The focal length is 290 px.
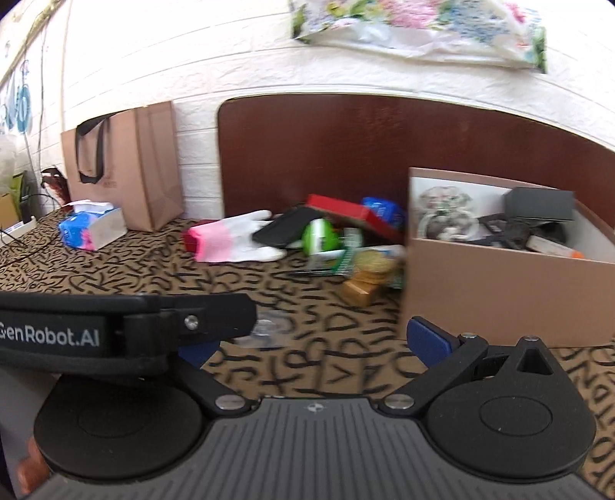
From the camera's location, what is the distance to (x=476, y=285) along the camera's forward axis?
8.89 inches

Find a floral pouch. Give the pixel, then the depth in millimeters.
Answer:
[442, 198], 327 millimeters

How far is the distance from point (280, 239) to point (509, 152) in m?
0.415

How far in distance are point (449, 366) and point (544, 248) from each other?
13.68 inches

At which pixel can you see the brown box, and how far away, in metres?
[500, 285], 0.218 metres

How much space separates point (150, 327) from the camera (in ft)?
0.225

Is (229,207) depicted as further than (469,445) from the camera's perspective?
Yes

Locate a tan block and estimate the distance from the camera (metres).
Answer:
(359, 290), 0.322 metres

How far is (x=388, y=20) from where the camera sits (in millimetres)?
354

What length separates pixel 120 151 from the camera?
1.481 feet

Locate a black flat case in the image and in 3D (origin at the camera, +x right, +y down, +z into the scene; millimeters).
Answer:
(283,229), at (-52, -34, 455)

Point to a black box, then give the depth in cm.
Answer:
(538, 204), 30.8 cm

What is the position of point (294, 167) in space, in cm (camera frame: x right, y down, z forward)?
(-3.9, -15.2, 51.0)

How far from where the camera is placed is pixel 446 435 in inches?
1.64

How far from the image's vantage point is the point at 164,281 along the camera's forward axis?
1.215 feet

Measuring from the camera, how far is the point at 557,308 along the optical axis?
8.20 inches

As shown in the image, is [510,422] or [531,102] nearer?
[510,422]

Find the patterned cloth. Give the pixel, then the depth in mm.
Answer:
[115, 269], 393 mm

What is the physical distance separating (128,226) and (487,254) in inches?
24.97

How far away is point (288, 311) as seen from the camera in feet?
1.053

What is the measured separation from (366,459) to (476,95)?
21.43 inches

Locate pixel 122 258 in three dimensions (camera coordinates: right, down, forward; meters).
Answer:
(-0.343, 0.014, 0.427)

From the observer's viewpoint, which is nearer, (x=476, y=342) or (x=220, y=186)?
(x=476, y=342)
